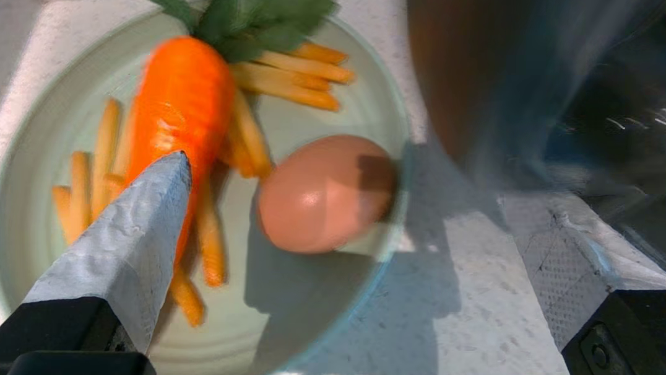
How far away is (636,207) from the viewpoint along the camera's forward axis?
0.112 metres

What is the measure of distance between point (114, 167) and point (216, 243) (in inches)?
3.05

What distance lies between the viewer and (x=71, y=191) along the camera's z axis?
8.24 inches

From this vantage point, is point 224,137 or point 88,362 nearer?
point 88,362

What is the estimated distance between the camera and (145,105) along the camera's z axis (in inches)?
6.84

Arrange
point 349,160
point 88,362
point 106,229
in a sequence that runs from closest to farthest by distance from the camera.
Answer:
point 88,362 → point 106,229 → point 349,160

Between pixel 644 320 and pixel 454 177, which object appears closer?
pixel 644 320

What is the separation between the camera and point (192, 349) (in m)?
0.175

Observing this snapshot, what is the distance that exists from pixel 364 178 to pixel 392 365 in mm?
78

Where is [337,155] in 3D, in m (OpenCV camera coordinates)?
(0.001, -0.013, 0.165)

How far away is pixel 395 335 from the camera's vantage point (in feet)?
0.562

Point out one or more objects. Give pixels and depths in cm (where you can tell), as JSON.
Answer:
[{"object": "pale plate", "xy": [308, 315], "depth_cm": 17.1}, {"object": "toy carrot", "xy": [178, 98], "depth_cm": 17.1}, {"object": "dark kettle wall", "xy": [531, 67]}, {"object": "brown egg", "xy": [324, 195], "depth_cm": 15.9}]

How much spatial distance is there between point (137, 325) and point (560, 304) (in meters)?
0.092

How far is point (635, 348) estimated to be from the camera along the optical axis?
7.1 centimetres

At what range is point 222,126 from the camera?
18.6 centimetres

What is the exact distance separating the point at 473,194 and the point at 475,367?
0.074 m

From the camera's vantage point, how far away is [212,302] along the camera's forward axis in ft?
0.605

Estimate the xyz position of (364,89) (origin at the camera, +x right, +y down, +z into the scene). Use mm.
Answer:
(16, -50, 205)
